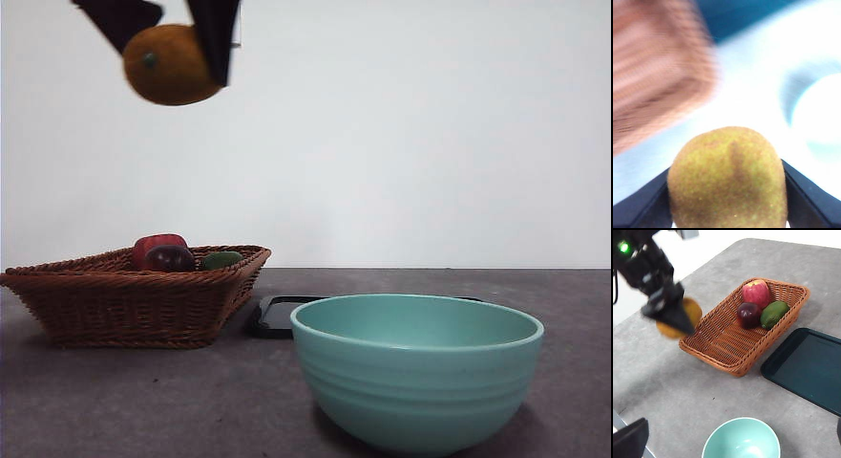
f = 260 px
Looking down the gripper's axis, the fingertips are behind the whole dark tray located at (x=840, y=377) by 13 inches.
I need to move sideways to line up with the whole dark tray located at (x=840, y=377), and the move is 7 inches right.
